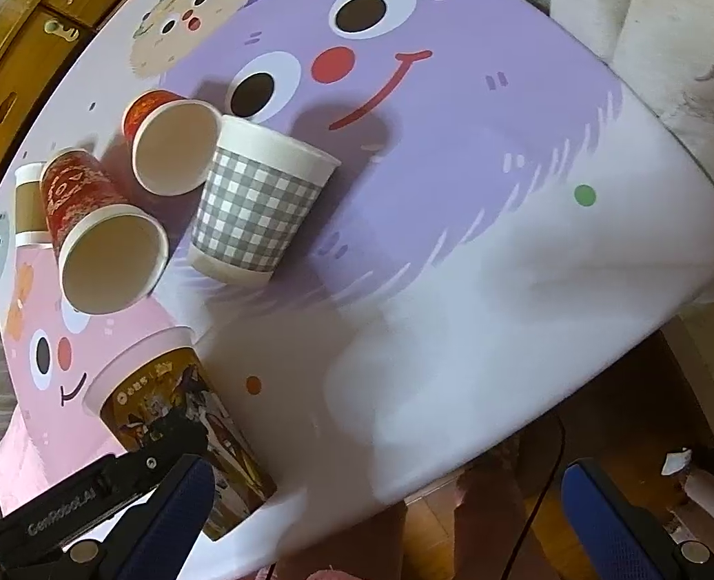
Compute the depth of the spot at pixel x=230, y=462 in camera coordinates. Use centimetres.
22.7 cm from the camera.
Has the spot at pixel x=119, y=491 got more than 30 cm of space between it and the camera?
No.
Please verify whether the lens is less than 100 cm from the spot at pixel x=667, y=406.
Yes.
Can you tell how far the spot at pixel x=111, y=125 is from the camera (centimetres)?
37.9 cm.
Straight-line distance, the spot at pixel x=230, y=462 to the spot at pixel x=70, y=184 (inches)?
That's roughly 10.0 in.
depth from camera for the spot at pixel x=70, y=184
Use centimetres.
Its depth is about 28.0 cm.
